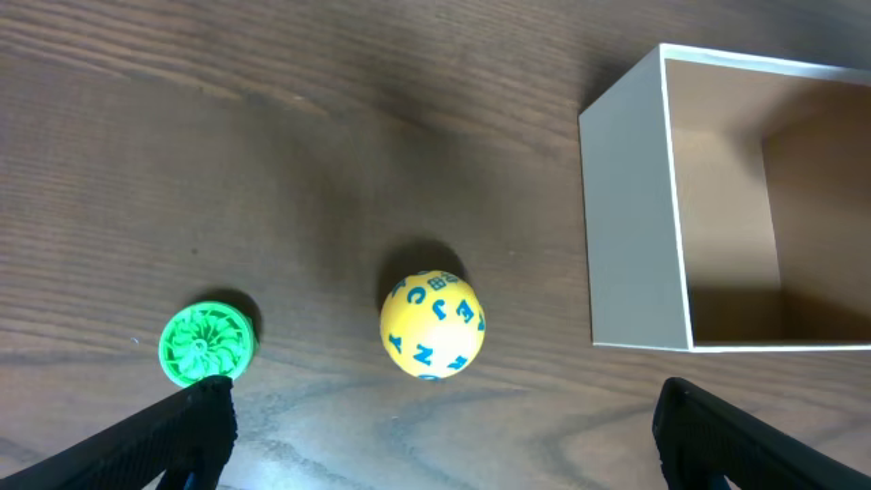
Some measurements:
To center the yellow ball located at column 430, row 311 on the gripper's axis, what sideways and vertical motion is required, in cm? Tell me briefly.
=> The gripper should go 0.4cm left and 7.2cm down.
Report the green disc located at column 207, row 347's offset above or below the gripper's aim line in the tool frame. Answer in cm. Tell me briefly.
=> Shift 9.4cm down.
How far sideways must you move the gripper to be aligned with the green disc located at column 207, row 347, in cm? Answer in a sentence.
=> Measured left/right from the fingertips, the green disc located at column 207, row 347 sits 13.4cm left.
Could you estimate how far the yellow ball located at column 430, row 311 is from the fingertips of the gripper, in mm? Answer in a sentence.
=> The Euclidean distance from the gripper fingertips to the yellow ball located at column 430, row 311 is 157mm.
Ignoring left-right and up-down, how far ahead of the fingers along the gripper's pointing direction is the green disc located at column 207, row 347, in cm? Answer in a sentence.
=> The green disc located at column 207, row 347 lies ahead of the gripper tips, along the gripper axis, by 13.2cm.
